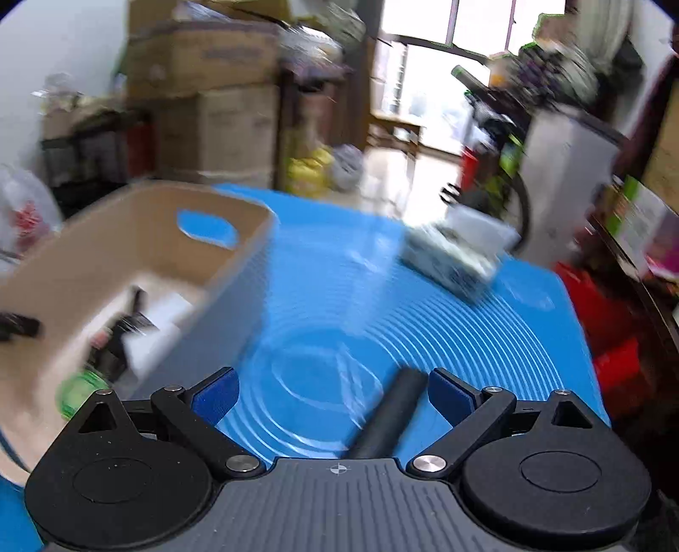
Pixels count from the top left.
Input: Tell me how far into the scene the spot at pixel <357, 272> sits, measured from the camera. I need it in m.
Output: 0.416 meters
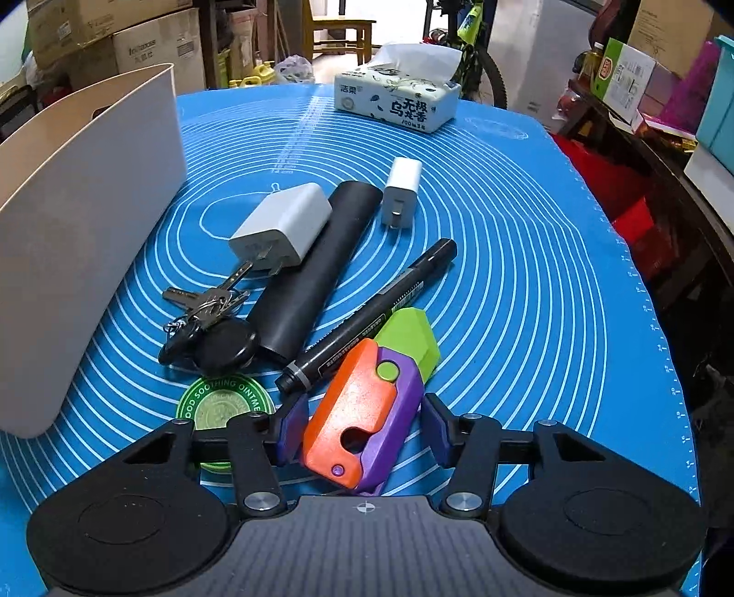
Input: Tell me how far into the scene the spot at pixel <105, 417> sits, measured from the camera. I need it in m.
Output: 0.149 meters
